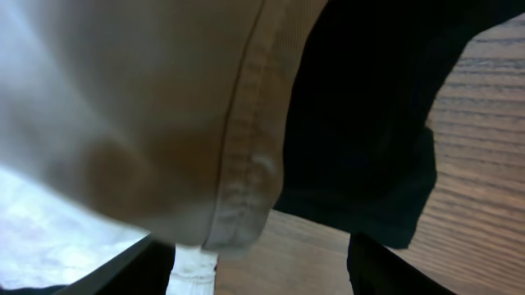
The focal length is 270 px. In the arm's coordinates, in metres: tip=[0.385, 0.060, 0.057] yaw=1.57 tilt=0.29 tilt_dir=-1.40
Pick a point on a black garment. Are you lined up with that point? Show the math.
Black garment: at (385, 45)
Going straight down, the gripper lands at: (293, 159)
Gap right in the image ~ 0.034 m
Gap up in the image ~ 0.061 m
Image right, in the arm's axes = (cos(yaw), sin(yaw)) = (cos(1.57), sin(1.57)) = (0.001, 1.000)
Image up, in the arm's axes = (-sin(yaw), cos(yaw)) = (-1.000, 0.001)
Move = gap right * image right + gap up * image up = 0.034 * (0.001, 1.000) + 0.061 * (-1.000, 0.001) = (-0.061, 0.034) m
Target = tip + move = (0.385, 0.060) + (-0.061, 0.034) = (0.324, 0.094) m
Distance to move = sqrt((-0.061)**2 + 0.034**2) = 0.070 m
Lined up (within 0.02 m)? 0.070 >= 0.02, so no
